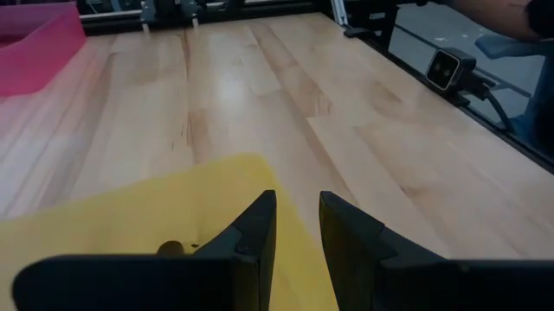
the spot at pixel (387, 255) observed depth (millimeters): 61
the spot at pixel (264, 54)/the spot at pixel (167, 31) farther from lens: spot at pixel (167, 31)
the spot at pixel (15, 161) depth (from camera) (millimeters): 301
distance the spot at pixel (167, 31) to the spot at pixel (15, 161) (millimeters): 415
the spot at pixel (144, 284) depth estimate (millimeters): 36
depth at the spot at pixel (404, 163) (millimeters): 288
